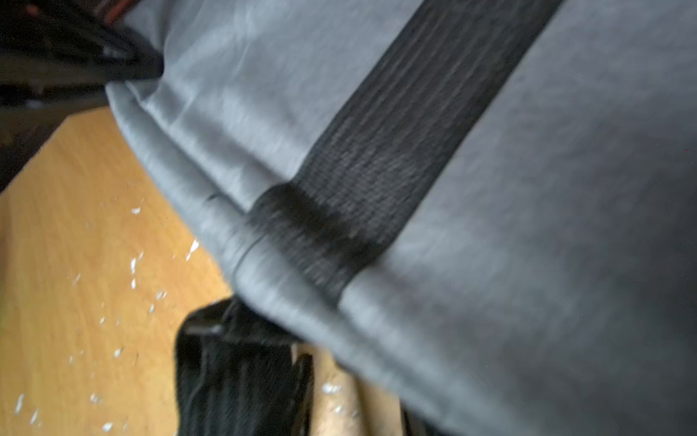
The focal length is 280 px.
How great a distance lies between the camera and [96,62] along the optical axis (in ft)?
0.45

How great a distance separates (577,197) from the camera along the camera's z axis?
0.236ft

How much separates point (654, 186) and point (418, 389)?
7.7 centimetres

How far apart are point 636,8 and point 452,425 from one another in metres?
0.11

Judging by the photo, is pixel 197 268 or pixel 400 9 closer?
pixel 400 9

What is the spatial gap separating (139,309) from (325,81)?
0.18 m

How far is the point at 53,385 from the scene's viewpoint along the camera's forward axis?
18.3cm

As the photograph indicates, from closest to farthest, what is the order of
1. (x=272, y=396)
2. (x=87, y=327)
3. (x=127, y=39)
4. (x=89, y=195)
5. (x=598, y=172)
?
1. (x=598, y=172)
2. (x=272, y=396)
3. (x=127, y=39)
4. (x=87, y=327)
5. (x=89, y=195)

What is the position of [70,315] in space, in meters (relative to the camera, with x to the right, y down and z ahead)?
(-0.208, 0.068, 0.205)

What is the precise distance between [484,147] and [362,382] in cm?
8.7

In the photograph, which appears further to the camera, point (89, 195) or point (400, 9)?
point (89, 195)

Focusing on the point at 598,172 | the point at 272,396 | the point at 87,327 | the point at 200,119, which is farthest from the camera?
the point at 87,327

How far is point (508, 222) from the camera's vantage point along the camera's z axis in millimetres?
73

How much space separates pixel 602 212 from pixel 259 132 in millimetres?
109

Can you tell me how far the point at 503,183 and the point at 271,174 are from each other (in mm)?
72

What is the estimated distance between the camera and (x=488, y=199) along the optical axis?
7.5 centimetres

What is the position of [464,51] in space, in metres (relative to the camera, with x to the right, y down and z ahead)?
(0.037, -0.050, 0.087)

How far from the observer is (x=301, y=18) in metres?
0.12

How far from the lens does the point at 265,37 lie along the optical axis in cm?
12.4

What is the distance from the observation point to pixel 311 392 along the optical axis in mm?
92

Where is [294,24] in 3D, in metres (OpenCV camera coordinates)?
(-0.024, -0.079, 0.119)

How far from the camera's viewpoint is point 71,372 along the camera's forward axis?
181mm

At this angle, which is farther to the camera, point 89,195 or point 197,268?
point 89,195
